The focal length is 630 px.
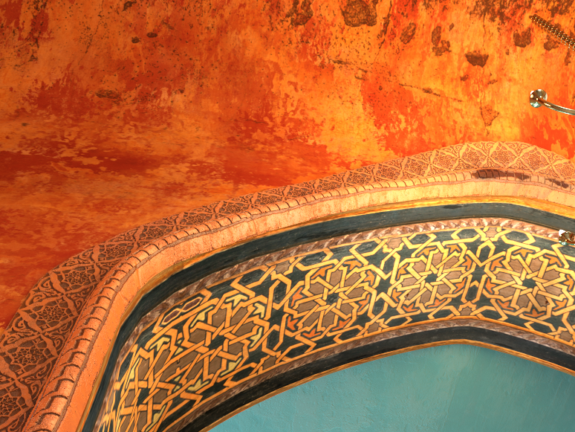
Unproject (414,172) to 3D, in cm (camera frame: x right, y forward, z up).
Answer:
(70, 347, 25)

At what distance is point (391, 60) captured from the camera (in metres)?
3.91

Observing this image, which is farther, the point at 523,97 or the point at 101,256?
the point at 523,97

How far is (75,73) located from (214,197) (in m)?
1.18

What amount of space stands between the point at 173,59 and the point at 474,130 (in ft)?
5.90

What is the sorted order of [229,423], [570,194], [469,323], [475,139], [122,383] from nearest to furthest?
[122,383] → [570,194] → [475,139] → [469,323] → [229,423]

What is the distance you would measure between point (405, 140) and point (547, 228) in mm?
1022

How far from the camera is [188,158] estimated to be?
3414mm

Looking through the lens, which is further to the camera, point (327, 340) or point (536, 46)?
point (536, 46)

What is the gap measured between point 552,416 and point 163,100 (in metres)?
3.58

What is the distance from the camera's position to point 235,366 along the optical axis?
3.24 metres

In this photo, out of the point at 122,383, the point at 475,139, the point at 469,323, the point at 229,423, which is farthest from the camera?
the point at 229,423

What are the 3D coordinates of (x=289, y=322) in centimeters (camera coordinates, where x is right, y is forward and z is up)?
(3, 335, -56)

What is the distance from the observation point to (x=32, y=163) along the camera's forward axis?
10.4ft

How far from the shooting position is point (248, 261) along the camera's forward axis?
2.96 meters

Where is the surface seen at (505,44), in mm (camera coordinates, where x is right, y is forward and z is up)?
(1378, 3941, 1110)

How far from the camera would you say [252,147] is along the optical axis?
3.56 m

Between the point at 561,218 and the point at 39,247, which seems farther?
the point at 561,218

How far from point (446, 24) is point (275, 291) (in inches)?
79.5

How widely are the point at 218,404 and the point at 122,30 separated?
83.8 inches

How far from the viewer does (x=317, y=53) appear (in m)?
3.89

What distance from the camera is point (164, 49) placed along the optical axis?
150 inches

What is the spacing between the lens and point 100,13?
12.6 feet
